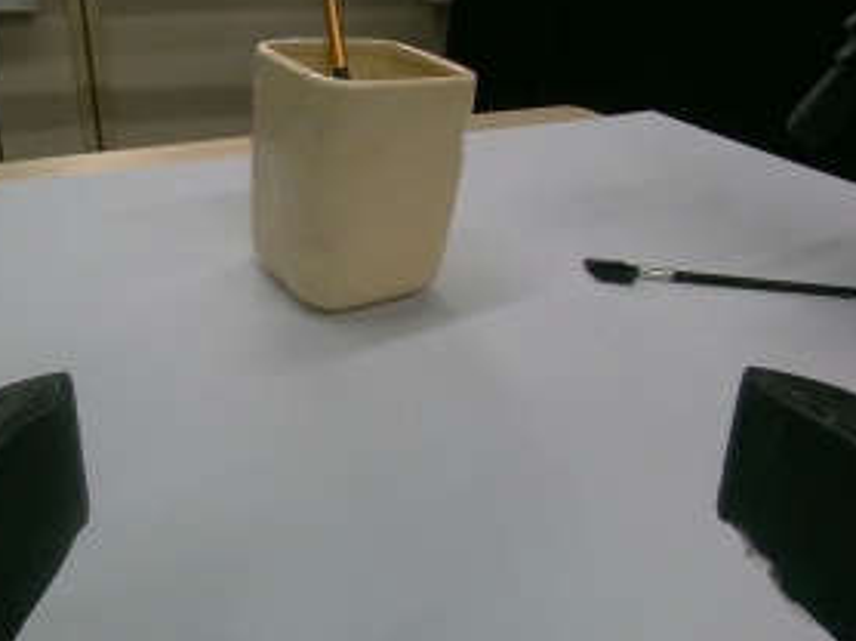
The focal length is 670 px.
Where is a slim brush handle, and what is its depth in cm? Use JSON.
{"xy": [334, 29], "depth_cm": 31.8}
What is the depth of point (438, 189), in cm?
30.7
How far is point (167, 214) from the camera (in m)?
0.40
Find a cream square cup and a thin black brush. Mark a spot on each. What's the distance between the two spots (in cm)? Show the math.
Cream square cup: pixel (361, 167), depth ≈ 27.7 cm
Thin black brush: pixel (722, 278), depth ≈ 38.4 cm
Gap in the image plane ≈ 21.6 cm
Depth gap = 38.4 − 27.7 = 10.7 cm
Total distance = √(gap in the image plane² + depth gap²) = √(21.6² + 10.7²) = 24.1 cm
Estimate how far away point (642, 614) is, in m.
0.20
